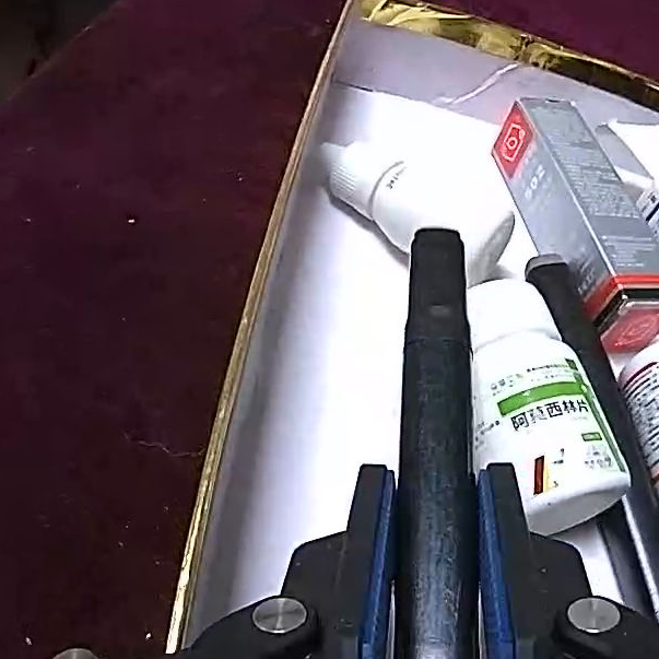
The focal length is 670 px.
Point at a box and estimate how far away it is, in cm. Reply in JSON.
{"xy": [567, 191], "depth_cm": 20.2}
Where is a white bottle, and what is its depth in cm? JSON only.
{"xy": [537, 414], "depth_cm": 14.1}
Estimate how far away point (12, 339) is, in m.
0.138
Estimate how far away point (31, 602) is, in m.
0.106
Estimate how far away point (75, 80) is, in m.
0.199
